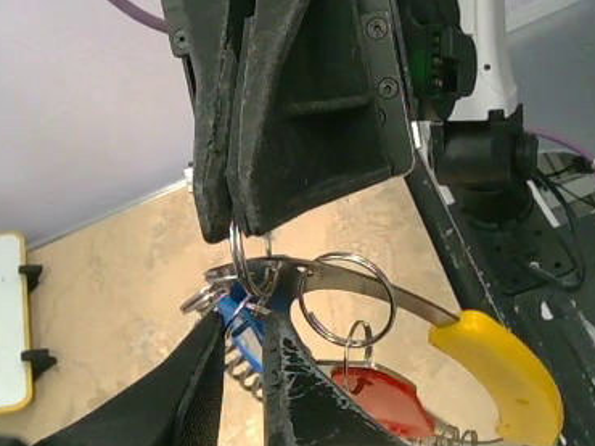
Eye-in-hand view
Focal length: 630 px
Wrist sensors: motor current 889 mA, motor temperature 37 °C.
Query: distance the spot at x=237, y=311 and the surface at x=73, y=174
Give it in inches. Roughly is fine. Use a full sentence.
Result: The surface at x=73, y=174 lies at a distance from the spot at x=237, y=311 of about 32 inches.
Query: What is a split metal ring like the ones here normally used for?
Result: It is normally used to hold keys or other small items together.
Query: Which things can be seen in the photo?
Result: Black gripper fingers, metal rings, coiled metal pieces, yellow, red and blue parts, a pale board, robot arm parts, cables
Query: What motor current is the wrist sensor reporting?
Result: 889 mA
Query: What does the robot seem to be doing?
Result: It seems to be picking up or handling a bunch of items by a metal ring.
